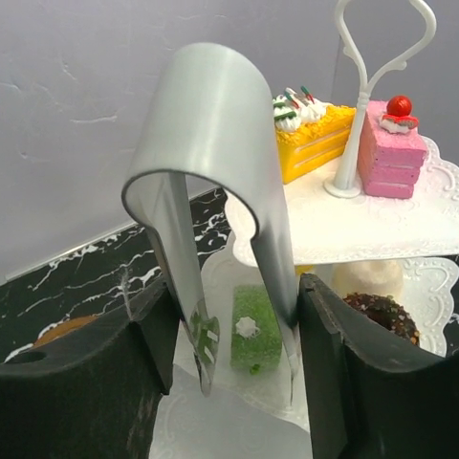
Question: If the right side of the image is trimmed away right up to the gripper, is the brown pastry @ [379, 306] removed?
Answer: Yes

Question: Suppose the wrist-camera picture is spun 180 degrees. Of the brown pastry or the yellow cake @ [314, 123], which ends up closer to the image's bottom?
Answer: The yellow cake

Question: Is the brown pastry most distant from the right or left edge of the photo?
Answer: Left

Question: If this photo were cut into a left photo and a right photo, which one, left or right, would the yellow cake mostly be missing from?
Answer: Left

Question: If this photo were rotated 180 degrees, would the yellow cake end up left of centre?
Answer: Yes

